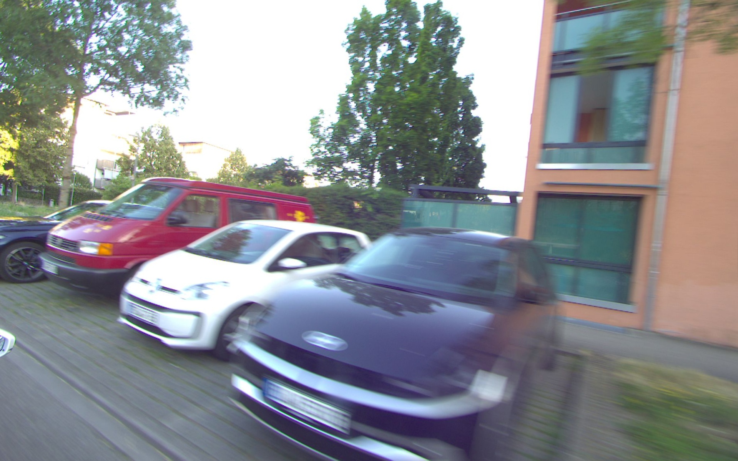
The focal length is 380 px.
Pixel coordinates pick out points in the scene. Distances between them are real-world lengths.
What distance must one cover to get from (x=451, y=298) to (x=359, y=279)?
0.85 m

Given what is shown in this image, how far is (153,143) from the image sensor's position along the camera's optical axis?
42.8m

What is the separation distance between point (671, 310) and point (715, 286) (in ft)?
2.70

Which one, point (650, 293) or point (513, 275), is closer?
point (513, 275)

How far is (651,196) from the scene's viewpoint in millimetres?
7690

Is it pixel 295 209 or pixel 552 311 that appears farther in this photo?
pixel 295 209

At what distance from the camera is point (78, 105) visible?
30.5 feet

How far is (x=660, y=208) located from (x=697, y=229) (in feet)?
2.39

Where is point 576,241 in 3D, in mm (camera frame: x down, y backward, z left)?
(17, -8691, -4722)

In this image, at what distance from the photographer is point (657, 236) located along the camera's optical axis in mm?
7489

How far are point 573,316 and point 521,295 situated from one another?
6.44 meters

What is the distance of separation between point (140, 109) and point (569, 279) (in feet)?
41.5

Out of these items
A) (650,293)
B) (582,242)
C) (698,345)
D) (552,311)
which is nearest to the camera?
(552,311)

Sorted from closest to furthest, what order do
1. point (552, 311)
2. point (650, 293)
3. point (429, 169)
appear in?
point (552, 311) < point (650, 293) < point (429, 169)

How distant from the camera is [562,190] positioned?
28.0ft

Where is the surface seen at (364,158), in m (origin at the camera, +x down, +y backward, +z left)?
(-3.11, -14.85, 0.23)

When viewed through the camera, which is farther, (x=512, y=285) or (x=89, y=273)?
(x=89, y=273)

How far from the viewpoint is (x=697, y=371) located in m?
4.86

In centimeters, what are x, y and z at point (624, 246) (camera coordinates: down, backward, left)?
(12, -815, -545)

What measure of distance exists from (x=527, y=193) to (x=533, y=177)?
0.39 metres

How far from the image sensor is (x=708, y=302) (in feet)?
23.5

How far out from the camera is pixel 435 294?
2.82m

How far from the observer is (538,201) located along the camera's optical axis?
917cm
